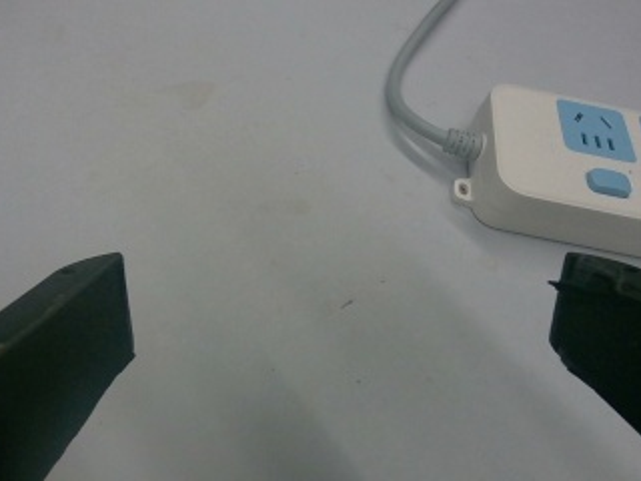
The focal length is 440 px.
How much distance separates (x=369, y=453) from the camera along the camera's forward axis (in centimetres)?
15.4

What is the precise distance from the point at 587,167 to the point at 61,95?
25.5 centimetres

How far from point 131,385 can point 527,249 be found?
7.12 inches

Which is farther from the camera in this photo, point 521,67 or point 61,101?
point 521,67

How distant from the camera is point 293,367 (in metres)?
0.165

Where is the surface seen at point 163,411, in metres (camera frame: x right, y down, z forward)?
(-0.055, 0.060, 0.149)

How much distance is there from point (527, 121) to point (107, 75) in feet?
0.701

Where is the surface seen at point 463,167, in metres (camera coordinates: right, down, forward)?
(0.074, -0.038, 0.229)

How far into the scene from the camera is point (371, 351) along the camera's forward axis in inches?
6.79

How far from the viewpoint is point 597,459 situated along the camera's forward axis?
0.543ft

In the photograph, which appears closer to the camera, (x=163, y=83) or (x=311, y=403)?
(x=311, y=403)

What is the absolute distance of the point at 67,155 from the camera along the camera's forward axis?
19.6cm

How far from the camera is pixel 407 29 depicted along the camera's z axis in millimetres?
283

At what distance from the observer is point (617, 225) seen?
7.68 inches

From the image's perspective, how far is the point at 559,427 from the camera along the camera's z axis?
169 mm

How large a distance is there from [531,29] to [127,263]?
0.300 metres

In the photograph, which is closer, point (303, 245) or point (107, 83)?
point (303, 245)

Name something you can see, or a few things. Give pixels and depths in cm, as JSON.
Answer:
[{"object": "power strip", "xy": [609, 181], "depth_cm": 19.4}]
